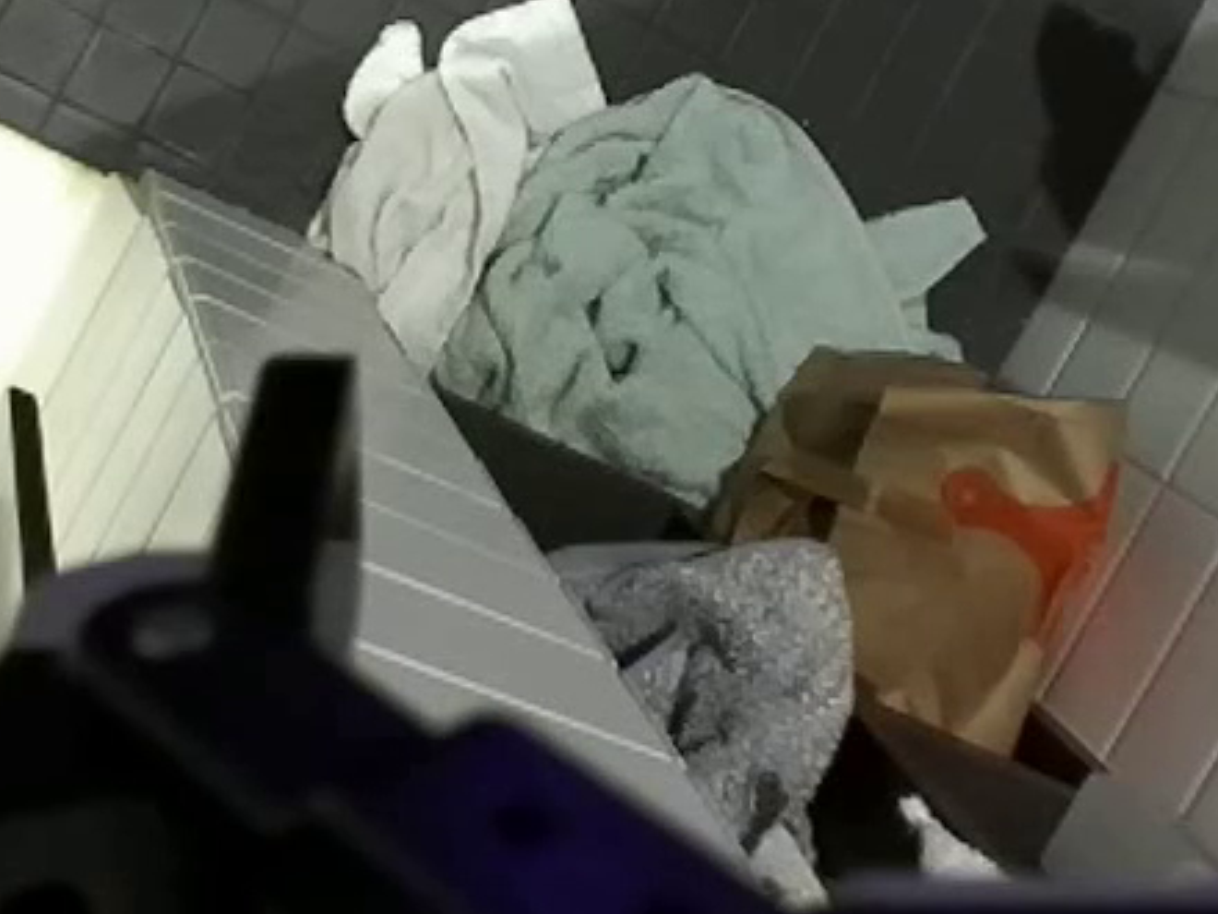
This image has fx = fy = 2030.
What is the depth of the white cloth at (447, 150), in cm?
127.5
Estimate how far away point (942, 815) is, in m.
1.01
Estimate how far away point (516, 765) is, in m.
0.10
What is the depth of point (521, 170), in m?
1.28
